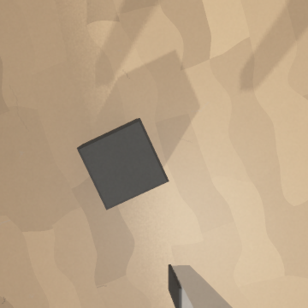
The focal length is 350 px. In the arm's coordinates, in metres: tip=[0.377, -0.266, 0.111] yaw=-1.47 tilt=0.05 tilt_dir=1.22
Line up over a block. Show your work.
Block: at (122, 163)
Spot straight below the gripper: (91, 224)
Error right in the image ≈ 0.019 m
Error up in the image ≈ 0.040 m
Image right, in the arm's axes = (cos(yaw), sin(yaw)) = (cos(-1.47), sin(-1.47)) = (0.101, -0.995)
Image up, in the arm's axes = (-sin(yaw), cos(yaw)) = (0.995, 0.101)
Move = error right × image right + error up × image up = 0.019 × (0.101, -0.995) + 0.040 × (0.995, 0.101) = (0.042, -0.015) m
Target = tip + move = (0.377, -0.266) + (0.042, -0.015) = (0.419, -0.281) m
Length of the move = √(0.042² + (-0.015)²) = 0.045 m
Already lined up (within 0.02 m)? 0.045 ≥ 0.02, so no
